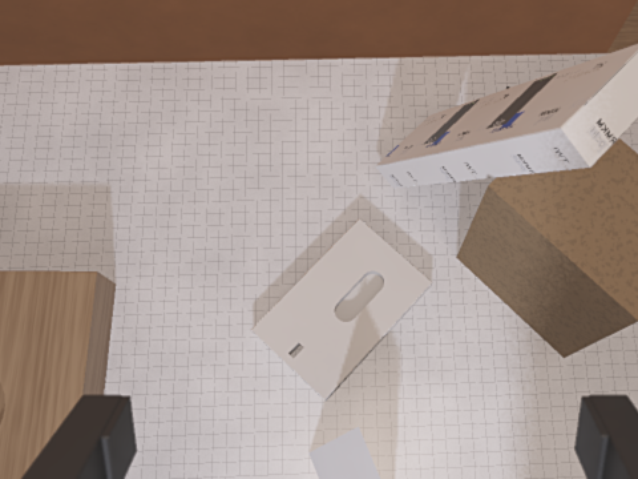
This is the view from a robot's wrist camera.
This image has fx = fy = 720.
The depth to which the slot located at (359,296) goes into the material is 9 mm.
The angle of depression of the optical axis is 73 deg.
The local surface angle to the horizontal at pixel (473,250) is 90 deg.
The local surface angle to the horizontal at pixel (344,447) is 58 deg.
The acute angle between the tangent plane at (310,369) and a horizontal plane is 0 deg.
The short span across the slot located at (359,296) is 15 mm.
